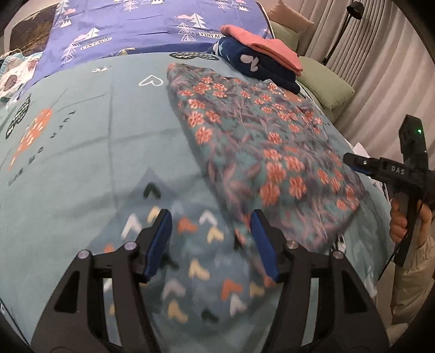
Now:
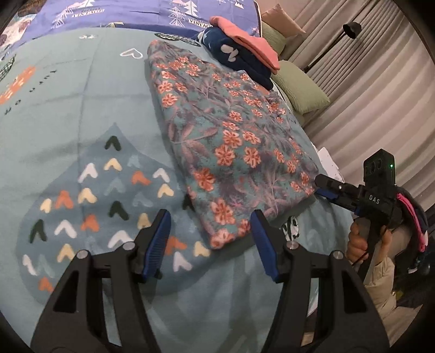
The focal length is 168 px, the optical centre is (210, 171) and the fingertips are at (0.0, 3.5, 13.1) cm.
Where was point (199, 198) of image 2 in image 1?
[248, 241]
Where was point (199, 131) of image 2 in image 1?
[242, 170]
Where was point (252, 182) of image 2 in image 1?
[299, 213]
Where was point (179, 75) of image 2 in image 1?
[208, 100]
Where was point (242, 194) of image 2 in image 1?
[291, 228]
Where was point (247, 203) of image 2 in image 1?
[298, 236]
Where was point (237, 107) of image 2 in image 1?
[274, 126]
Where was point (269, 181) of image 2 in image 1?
[315, 208]
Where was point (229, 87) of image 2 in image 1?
[261, 103]
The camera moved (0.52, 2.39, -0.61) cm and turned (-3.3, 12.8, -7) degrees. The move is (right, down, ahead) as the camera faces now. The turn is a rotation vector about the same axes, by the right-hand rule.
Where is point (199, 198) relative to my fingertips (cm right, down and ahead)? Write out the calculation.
In image 1: (248, 241)
Lens distortion: too large to triangulate
Depth by eye ≈ 12.3 cm
Right of the camera = (x - centre x) · depth / focal length = (199 - 210) · 12.3 / 168 = -0.8 cm
Down from the camera = (y - centre y) · depth / focal length = (198 - 171) · 12.3 / 168 = 2.0 cm
Offset = (right, down, depth) - fingertips = (-0.8, 2.0, 12.3) - (0.0, 3.5, 13.1) = (-0.8, -1.5, -0.8) cm
Between the fingers? maybe
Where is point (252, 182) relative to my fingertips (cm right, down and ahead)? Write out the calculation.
In image 1: (299, 213)
Lens distortion: too large to triangulate
Depth by eye ≈ 15.2 cm
Right of the camera = (x - centre x) · depth / focal length = (252 - 210) · 15.2 / 168 = 3.8 cm
Down from the camera = (y - centre y) · depth / focal length = (182 - 171) · 15.2 / 168 = 1.0 cm
Offset = (right, down, depth) - fingertips = (3.8, 1.0, 15.2) - (0.0, 3.5, 13.1) = (3.8, -2.5, 2.1) cm
Between the fingers? no
